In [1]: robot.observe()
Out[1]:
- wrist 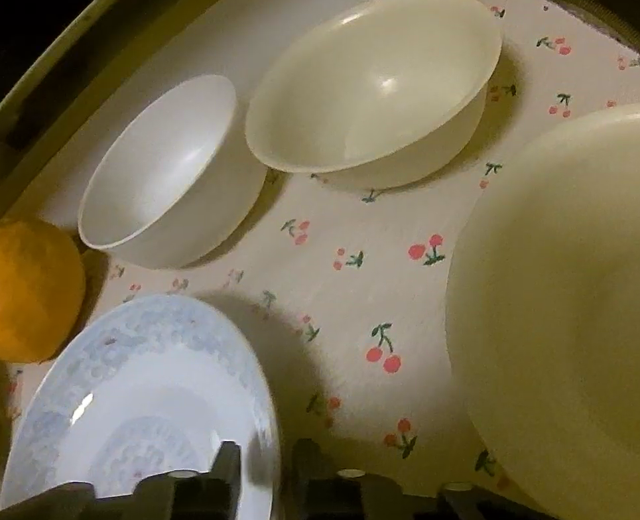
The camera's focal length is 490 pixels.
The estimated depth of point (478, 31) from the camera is 7.1in.
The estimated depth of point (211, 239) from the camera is 9.2in.
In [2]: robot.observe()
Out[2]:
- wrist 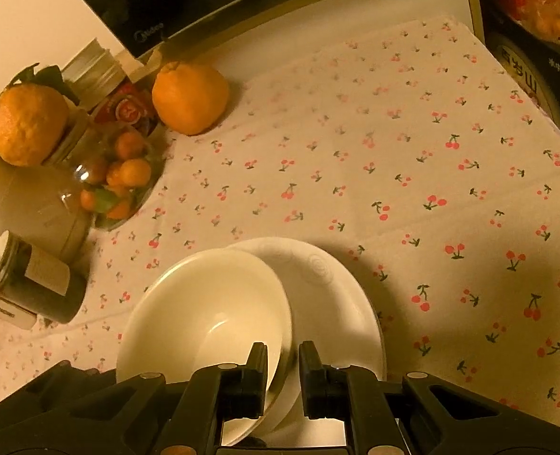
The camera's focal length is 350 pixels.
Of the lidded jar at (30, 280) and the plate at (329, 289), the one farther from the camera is the lidded jar.
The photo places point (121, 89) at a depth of 16.7in.
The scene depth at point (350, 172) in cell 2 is 11.9in.
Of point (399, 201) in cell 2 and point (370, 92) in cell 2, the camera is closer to point (399, 201) in cell 2.
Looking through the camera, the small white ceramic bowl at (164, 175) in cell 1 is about 11.4in away.
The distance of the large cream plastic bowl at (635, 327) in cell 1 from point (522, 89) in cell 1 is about 4.7in.
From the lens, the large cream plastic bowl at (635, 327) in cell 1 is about 5.0in away.
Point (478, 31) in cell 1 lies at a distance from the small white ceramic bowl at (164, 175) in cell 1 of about 7.8in.
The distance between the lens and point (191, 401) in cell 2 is 2.9in.
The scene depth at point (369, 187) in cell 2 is 11.2in.
